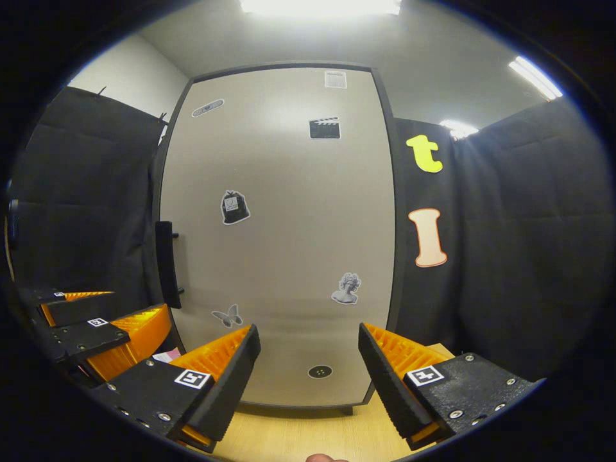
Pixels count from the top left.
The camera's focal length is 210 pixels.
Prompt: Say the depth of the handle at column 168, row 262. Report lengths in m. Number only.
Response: 0.250

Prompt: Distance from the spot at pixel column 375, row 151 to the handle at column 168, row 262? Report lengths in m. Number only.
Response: 0.353

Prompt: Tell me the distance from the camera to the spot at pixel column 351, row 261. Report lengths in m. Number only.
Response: 0.269

